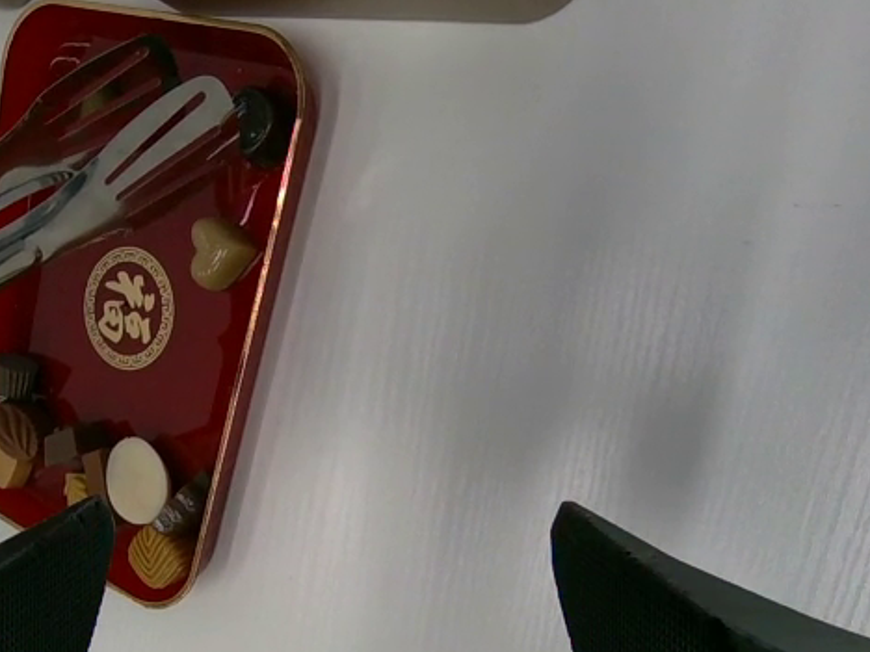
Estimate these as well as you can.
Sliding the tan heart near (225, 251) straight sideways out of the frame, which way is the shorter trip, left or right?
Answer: left
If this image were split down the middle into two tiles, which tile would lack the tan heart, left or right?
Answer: right
